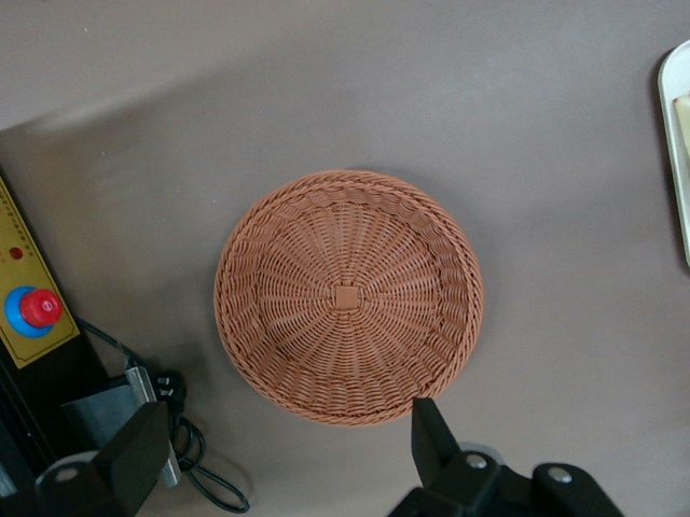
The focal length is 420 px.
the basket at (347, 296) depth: 497 mm
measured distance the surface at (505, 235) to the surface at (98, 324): 514 mm
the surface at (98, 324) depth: 528 mm
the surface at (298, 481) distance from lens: 571 mm
